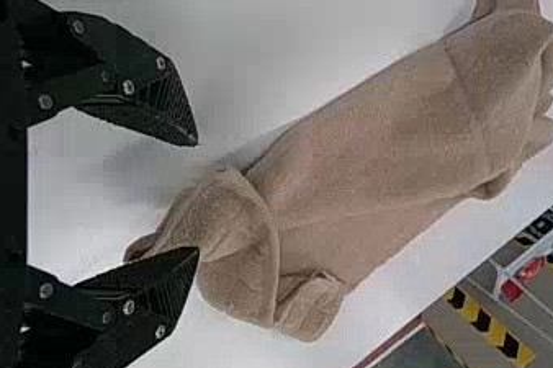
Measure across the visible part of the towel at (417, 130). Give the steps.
Physical size: about 35.5 cm
Opposite edges: (207, 299), (552, 23)
Size in pixels = sqrt((552 - 207)^2 + (299 - 23)^2) = 442 px
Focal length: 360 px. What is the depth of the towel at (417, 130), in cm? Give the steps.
Depth = focal length * physical size / size in pixels = 360 * 35.5 / 442 = 28.9 cm
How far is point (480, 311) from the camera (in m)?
2.122
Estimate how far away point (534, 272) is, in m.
2.030
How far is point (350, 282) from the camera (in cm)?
42.8
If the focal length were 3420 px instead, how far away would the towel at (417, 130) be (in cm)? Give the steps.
Depth = focal length * physical size / size in pixels = 3420 * 35.5 / 442 = 274.7 cm
